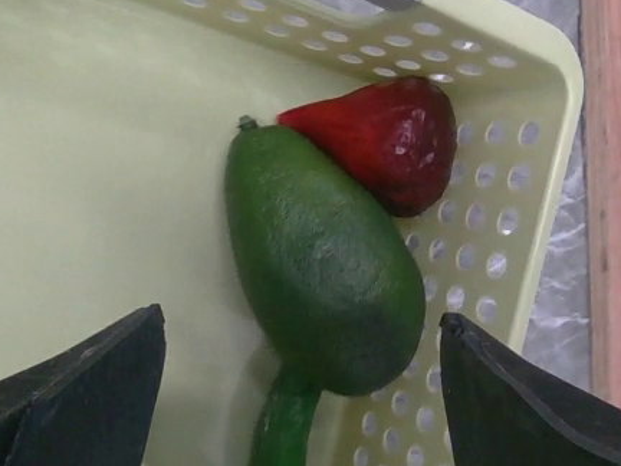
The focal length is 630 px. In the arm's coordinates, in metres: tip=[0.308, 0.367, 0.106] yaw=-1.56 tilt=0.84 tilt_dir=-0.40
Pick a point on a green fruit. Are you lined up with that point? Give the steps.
Green fruit: at (329, 275)
Where the gripper would land, going straight down: (206, 267)
Offset right in the picture ≈ 0.027 m
Offset up in the picture ≈ 0.003 m
Picture right, in the arm's axes = (cos(yaw), sin(yaw)) = (cos(-1.56), sin(-1.56)) = (0.011, -1.000)
Picture up, in the arm's axes = (-sin(yaw), cos(yaw)) = (1.000, 0.011)
Move = offset right * picture right + offset up * picture up = 0.027 * (0.011, -1.000) + 0.003 * (1.000, 0.011) = (0.003, -0.027) m
New position = tip + move = (0.308, 0.367) + (0.003, -0.027) = (0.311, 0.340) m
Distance to move = sqrt(0.003^2 + (-0.027)^2) = 0.027 m
Lined up (within 0.02 m)? 0.027 >= 0.02, so no
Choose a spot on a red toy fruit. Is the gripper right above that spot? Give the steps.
Red toy fruit: at (380, 128)
Where the gripper would land, going straight down: (206, 267)
Offset right in the picture ≈ 0.051 m
Offset up in the picture ≈ 0.049 m
Picture right, in the arm's axes = (cos(yaw), sin(yaw)) = (cos(-1.56), sin(-1.56)) = (0.011, -1.000)
Picture up, in the arm's axes = (-sin(yaw), cos(yaw)) = (1.000, 0.011)
Move = offset right * picture right + offset up * picture up = 0.051 * (0.011, -1.000) + 0.049 * (1.000, 0.011) = (0.050, -0.050) m
New position = tip + move = (0.308, 0.367) + (0.050, -0.050) = (0.358, 0.317) m
Distance to move = sqrt(0.050^2 + (-0.050)^2) = 0.071 m
Lined up (within 0.02 m)? 0.071 >= 0.02, so no
